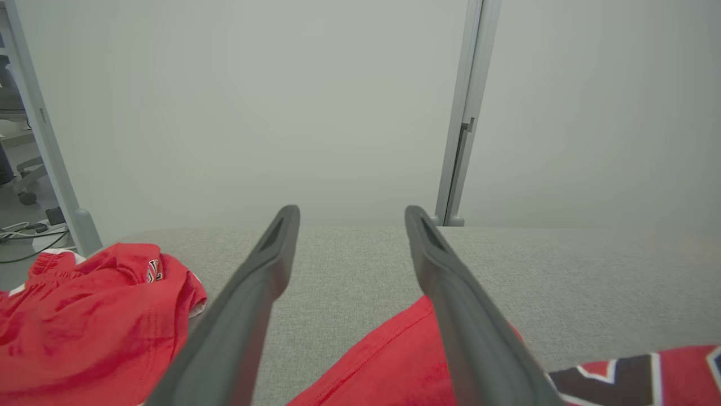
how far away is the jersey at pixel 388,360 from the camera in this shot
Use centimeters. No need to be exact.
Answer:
Close to 21 cm.
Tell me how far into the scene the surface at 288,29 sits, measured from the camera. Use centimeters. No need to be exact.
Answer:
Depth: 56 cm.
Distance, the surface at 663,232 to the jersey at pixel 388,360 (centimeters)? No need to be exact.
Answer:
About 57 cm apart.
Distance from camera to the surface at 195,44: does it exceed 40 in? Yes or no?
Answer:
No
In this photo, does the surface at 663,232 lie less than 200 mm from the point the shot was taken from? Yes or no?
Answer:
No
